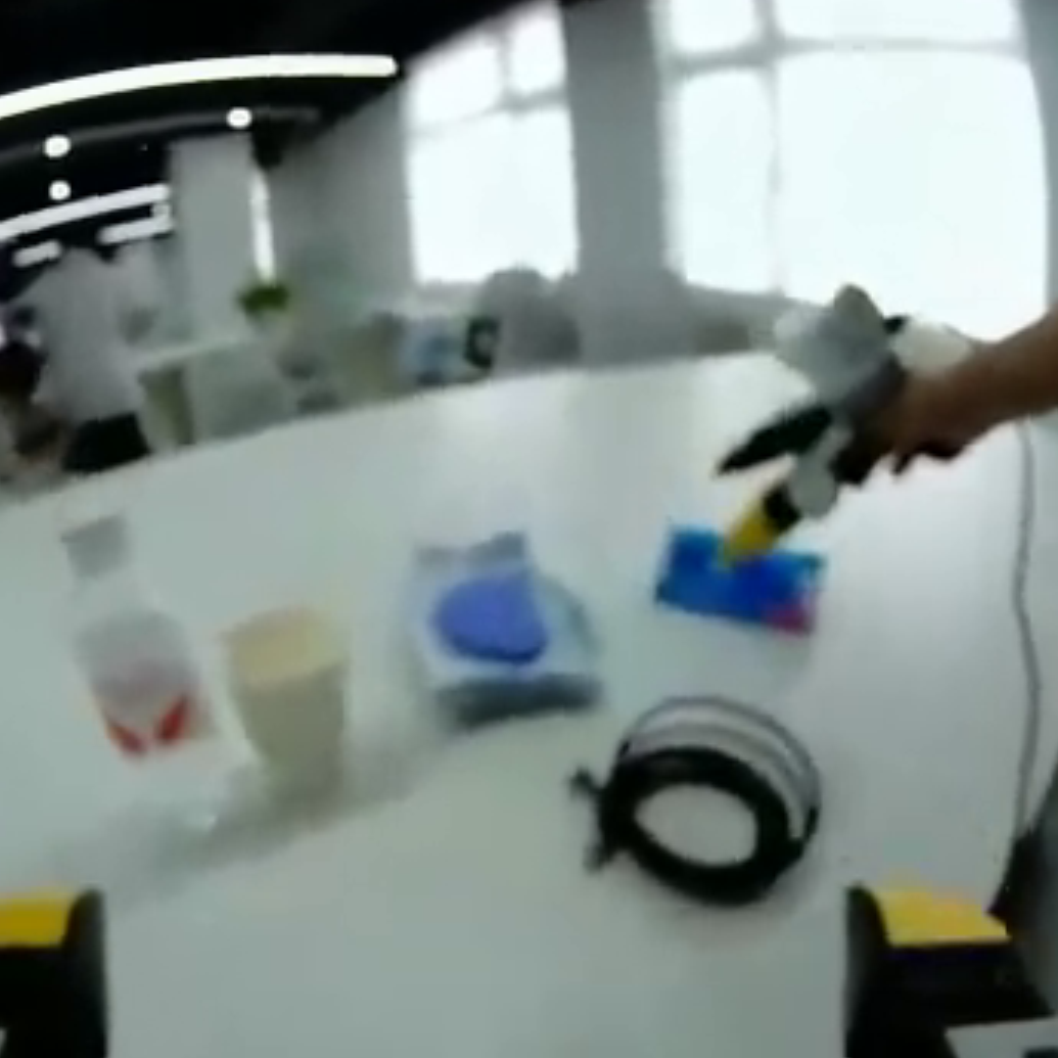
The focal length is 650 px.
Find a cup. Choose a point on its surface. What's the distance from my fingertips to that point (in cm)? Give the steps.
Where the fingertips would meet: at (454, 875), depth ≈ 12.4 cm
Cup: at (280, 654), depth ≈ 32.6 cm
Forward = object depth − fingertip depth = 32.6 − 12.4 = 20.2 cm
Right of the fingertips ≈ -9.3 cm
Down from the fingertips ≈ -3.5 cm
Straight-line distance = √(forward² + right² + down²) = √(20.2² + (-9.3)² + (-3.5)²) = 22.5 cm
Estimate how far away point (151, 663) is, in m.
0.269
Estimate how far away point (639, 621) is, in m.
0.487
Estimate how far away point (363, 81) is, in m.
3.799
